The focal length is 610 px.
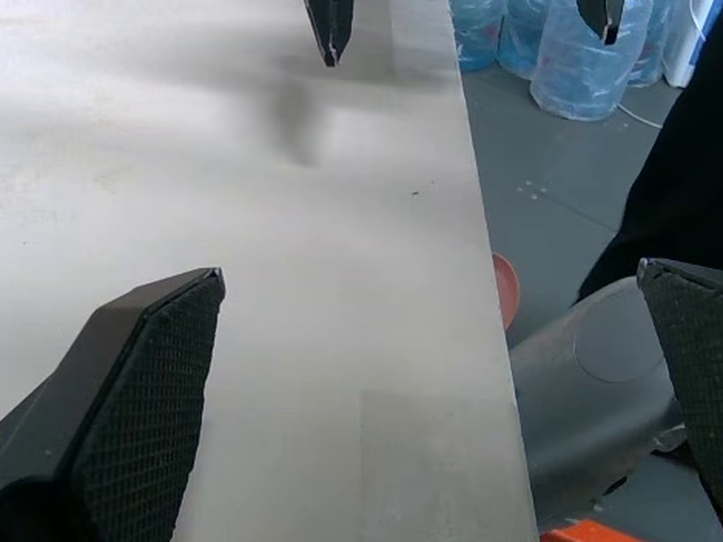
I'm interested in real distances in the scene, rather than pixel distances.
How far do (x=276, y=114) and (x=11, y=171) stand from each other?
0.273ft

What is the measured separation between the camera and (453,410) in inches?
4.97

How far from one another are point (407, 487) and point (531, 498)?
0.02m

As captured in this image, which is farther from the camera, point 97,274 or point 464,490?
point 97,274

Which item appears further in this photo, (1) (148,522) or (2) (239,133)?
(2) (239,133)

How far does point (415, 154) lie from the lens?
0.638 feet

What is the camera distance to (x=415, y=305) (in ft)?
0.48

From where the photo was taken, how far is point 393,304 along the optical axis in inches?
5.81

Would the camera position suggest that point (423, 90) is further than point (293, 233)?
Yes

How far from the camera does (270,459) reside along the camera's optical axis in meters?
0.12

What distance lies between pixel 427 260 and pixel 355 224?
2.4 cm

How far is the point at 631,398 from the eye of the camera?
0.992 feet

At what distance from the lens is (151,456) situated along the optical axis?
0.07 meters

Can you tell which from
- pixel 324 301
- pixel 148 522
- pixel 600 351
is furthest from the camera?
pixel 600 351

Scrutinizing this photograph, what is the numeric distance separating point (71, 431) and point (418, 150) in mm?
154

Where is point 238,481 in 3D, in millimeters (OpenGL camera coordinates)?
(-23, -39, -113)

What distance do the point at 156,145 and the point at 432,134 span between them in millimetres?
89

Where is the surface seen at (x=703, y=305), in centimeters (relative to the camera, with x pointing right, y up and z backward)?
(4.7, -0.5, -8.2)

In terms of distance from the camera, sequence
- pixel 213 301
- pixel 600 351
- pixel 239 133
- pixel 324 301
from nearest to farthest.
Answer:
pixel 213 301 → pixel 324 301 → pixel 239 133 → pixel 600 351

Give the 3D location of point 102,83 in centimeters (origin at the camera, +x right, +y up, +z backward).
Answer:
(-9.3, 6.8, -21.9)

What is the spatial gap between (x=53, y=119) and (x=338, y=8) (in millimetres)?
101

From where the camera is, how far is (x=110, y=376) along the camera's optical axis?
0.07 metres

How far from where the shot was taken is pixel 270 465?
116 millimetres
